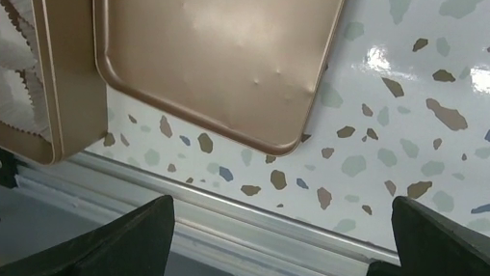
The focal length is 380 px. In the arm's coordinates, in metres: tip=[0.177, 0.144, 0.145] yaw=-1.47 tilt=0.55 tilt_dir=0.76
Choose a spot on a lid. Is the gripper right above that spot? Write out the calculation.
Lid: at (217, 13)
Where the gripper would land: (353, 104)
Error right in the image ≈ -0.101 m
Error up in the image ≈ 0.056 m
Image right, in the arm's axes = (cos(yaw), sin(yaw)) = (cos(-1.47), sin(-1.47)) = (0.101, -0.995)
Image up, in the arm's axes = (-sin(yaw), cos(yaw)) = (0.995, 0.101)
Move = error right · image right + error up · image up = -0.101 · (0.101, -0.995) + 0.056 · (0.995, 0.101) = (0.046, 0.106) m
New position = tip + move = (0.177, 0.144) + (0.046, 0.106) = (0.223, 0.250) m
Distance to move = √(0.046² + 0.106²) = 0.116 m
Lined up (within 0.02 m)? 0.116 ≥ 0.02, so no
